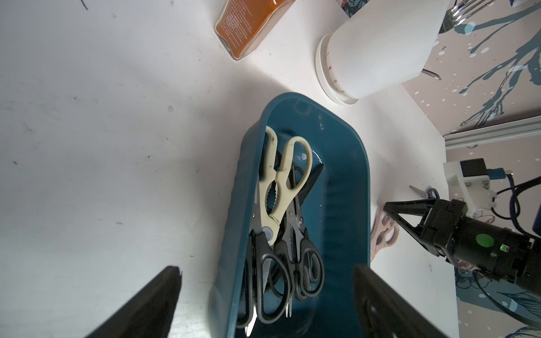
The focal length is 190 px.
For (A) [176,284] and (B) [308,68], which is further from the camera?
(B) [308,68]

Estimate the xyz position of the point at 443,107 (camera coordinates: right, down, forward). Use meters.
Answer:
(0.603, -0.185, 0.646)

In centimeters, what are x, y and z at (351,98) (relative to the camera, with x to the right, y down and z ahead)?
(14.2, -10.7, 32.1)

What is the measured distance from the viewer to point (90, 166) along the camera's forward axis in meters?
0.14

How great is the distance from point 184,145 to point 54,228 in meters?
0.10

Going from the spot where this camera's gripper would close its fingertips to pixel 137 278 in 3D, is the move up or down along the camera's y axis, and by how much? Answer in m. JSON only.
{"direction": "down", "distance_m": 0.033}

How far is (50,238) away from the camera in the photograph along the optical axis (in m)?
0.13

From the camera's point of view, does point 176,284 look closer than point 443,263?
Yes

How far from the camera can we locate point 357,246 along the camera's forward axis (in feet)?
0.73

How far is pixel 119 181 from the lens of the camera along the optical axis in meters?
0.15

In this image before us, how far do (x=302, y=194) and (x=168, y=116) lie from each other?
17.5 cm

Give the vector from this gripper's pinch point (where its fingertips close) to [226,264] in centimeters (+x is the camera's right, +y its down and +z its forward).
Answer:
(-3.4, 2.6, 6.1)

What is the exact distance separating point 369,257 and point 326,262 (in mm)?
56

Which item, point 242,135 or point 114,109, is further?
point 242,135

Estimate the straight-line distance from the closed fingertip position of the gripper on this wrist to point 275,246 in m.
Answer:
0.11

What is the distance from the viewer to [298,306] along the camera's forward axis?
0.744 ft

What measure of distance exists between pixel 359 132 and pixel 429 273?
15.42 inches

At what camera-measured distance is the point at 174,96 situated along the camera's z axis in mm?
184

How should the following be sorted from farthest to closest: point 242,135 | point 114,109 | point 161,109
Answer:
point 242,135
point 161,109
point 114,109

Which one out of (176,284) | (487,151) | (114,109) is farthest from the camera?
(487,151)

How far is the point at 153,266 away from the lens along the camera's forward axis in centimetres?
15.6

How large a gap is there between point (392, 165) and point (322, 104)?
0.798ft

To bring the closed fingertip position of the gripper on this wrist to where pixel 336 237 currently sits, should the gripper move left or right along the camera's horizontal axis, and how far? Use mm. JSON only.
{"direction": "right", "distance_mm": 89}

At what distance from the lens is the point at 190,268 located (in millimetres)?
171

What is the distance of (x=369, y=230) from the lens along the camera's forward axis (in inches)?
8.71

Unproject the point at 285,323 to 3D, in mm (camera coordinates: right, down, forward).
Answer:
(19, 166, 212)

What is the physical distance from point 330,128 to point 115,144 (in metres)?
0.21
